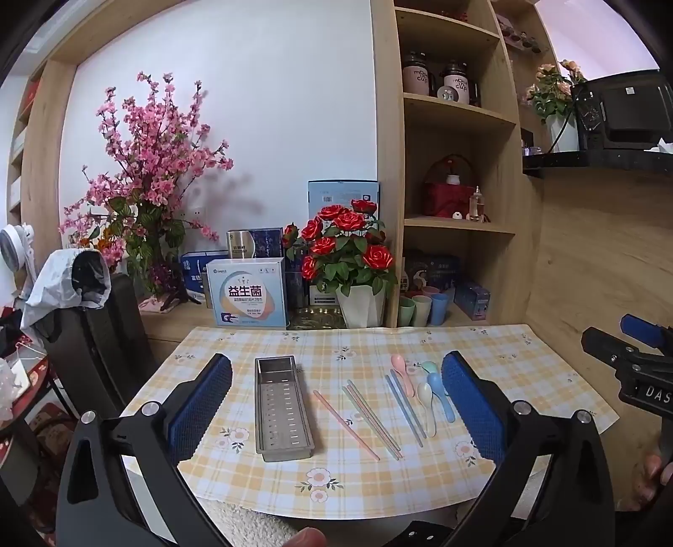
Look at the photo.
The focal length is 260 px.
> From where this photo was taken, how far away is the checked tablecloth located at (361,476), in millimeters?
Around 338 mm.
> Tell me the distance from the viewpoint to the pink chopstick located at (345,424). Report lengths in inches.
Around 17.9 in.
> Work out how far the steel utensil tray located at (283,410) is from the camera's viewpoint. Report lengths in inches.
The camera is 19.3 in from the steel utensil tray located at (283,410).
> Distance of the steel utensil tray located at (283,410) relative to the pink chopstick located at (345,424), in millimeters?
It's about 134 mm.
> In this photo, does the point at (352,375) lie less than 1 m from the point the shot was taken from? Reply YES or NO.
YES
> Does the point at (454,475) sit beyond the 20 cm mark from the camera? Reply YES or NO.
YES
